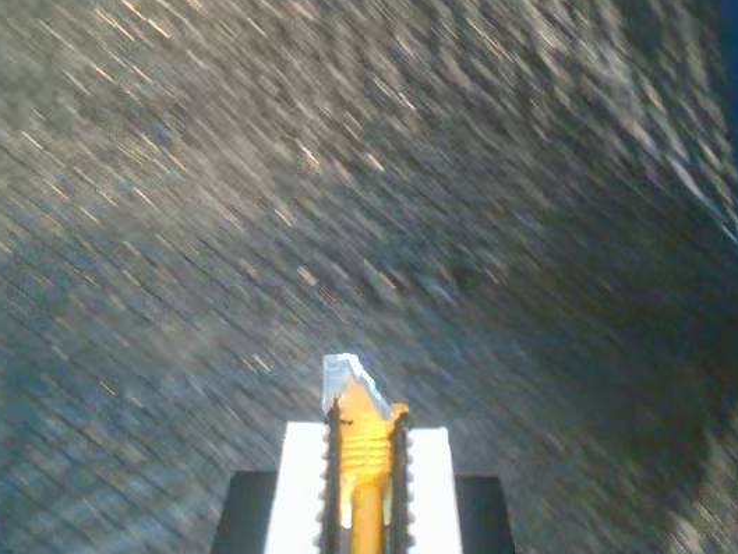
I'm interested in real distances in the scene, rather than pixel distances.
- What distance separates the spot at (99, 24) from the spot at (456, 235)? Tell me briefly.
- Somewhere around 0.161 m.
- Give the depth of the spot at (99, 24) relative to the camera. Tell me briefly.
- Depth: 0.324 m.
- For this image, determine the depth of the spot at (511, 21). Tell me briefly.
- About 0.360 m from the camera.
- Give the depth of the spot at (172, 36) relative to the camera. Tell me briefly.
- 0.329 m.
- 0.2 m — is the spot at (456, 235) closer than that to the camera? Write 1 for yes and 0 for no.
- 0
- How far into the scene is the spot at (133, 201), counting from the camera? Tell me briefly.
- Depth: 0.319 m.
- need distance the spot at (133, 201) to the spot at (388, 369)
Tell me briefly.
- roughly 0.116 m
